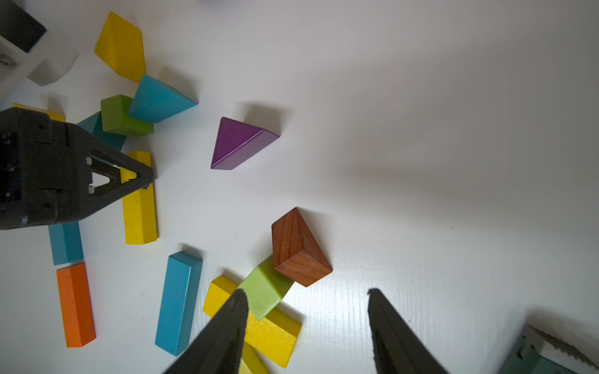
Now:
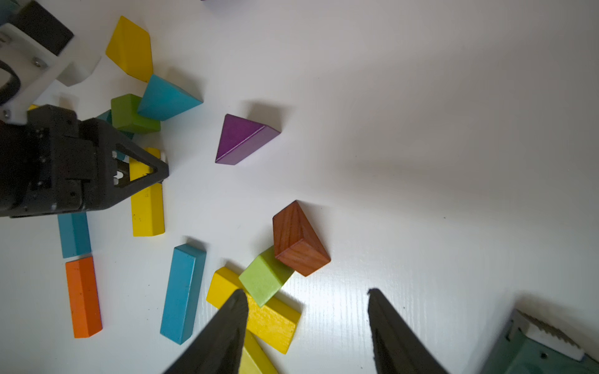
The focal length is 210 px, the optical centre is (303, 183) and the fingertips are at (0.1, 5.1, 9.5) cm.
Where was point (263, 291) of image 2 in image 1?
[262, 304]
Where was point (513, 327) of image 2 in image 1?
[525, 343]
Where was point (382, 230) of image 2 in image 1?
[386, 239]
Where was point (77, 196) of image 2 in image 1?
[51, 208]
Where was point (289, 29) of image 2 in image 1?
[287, 27]
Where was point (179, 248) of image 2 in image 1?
[174, 256]
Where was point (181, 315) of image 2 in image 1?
[177, 325]
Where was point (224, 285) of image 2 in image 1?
[221, 295]
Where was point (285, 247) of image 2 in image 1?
[285, 259]
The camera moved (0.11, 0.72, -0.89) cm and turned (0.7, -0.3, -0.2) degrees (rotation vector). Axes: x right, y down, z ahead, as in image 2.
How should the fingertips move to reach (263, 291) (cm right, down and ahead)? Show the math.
Match in image 1: (262, 304)
Lens distortion: small
Without the rotation = (262, 304) rotated by (-0.7, 0.3, 0.2) degrees = (262, 307)
Shift in y = 307 - 291 = 16 px
Pixels from centre = 307 - 183 = 124 px
Depth = (focal length × move down - pixels from centre × move ahead) / shift = (210 × 0.72 - 124 × (-0.89)) / 16 = (151.2 - (-110.36)) / 16 = 261.56 / 16 = 16.3 cm
Right of the camera ≈ -3.1 cm
Down from the camera ≈ 7.8 cm
From the fingertips = (right, down, depth) - fingertips = (-3.1, 7.8, 16.3) - (0.1, 5.1, 9.5) = (-3.2, 2.7, 6.8) cm
Between the fingers? no
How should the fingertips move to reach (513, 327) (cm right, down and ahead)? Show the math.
Match in image 1: (525, 343)
Lens distortion: small
Without the rotation = (525, 343) rotated by (-0.7, 0.3, 0.2) degrees = (529, 349)
Shift in y = 349 - 327 = 22 px
Pixels from centre = 349 - 183 = 166 px
Depth = (focal length × move down - pixels from centre × move ahead) / shift = (210 × 0.72 - 166 × (-0.89)) / 22 = (151.2 - (-147.74)) / 22 = 298.94 / 22 = 13.6 cm
Right of the camera ≈ 13.6 cm
Down from the camera ≈ 8.7 cm
From the fingertips = (right, down, depth) - fingertips = (13.6, 8.7, 13.6) - (0.1, 5.1, 9.5) = (13.5, 3.6, 4.1) cm
Between the fingers? no
